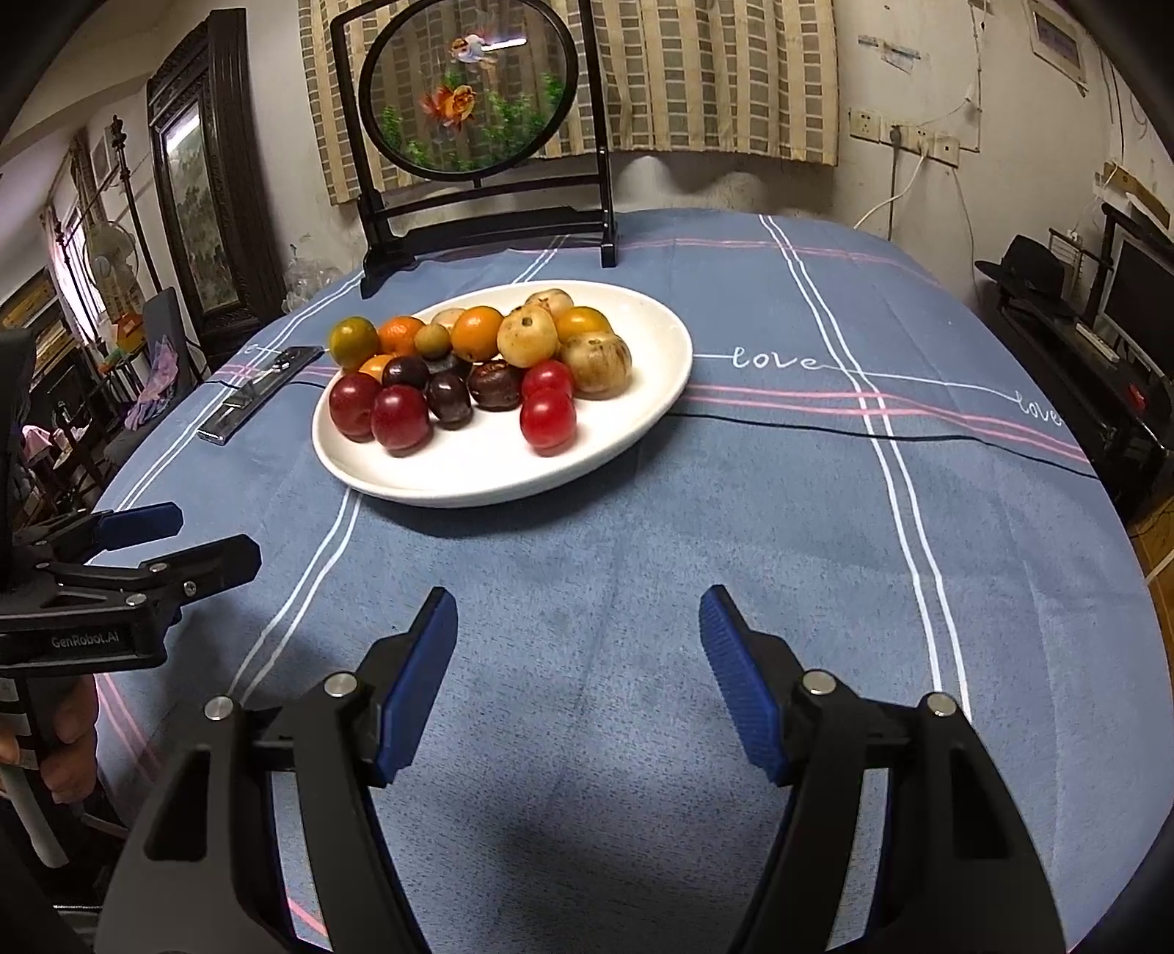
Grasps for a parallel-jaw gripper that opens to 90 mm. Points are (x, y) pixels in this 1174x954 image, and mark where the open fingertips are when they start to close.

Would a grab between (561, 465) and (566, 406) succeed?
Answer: No

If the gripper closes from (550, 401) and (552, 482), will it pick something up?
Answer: No

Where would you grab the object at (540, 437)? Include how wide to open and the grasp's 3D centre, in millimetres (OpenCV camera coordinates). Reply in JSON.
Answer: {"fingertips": [[511, 443], [589, 424]], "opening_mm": 44, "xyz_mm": [-17, -26, 250]}

